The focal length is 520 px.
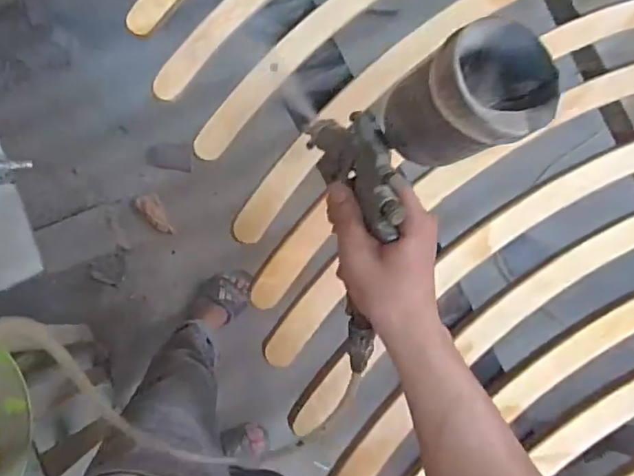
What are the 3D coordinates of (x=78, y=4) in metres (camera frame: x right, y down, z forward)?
(-0.658, -0.646, 1.328)

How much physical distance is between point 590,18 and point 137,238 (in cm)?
104.5

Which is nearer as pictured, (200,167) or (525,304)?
(525,304)

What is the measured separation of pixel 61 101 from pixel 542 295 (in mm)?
1231

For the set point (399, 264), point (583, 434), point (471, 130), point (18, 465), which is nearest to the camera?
point (471, 130)

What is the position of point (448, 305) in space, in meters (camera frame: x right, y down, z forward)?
(0.161, 0.083, 0.712)

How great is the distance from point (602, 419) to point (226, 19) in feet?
2.27

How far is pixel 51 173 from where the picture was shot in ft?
4.27

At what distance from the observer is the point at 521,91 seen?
386 millimetres

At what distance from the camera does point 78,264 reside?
1252mm

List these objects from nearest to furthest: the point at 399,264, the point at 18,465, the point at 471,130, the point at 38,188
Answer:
the point at 471,130 → the point at 399,264 → the point at 18,465 → the point at 38,188

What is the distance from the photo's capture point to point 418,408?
0.40 metres

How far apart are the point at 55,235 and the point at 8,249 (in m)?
0.75

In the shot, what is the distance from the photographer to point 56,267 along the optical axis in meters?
1.22

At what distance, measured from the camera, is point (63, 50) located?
1343mm

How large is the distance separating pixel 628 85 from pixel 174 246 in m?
1.01

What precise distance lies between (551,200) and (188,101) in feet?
3.06

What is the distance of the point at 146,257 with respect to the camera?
1.32 m

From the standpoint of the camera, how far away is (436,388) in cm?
38.4

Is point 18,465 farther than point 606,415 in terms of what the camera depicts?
No

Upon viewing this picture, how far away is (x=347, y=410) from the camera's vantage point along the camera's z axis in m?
0.86

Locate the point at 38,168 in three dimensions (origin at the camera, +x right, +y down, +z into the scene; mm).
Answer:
(-741, -186, 1285)
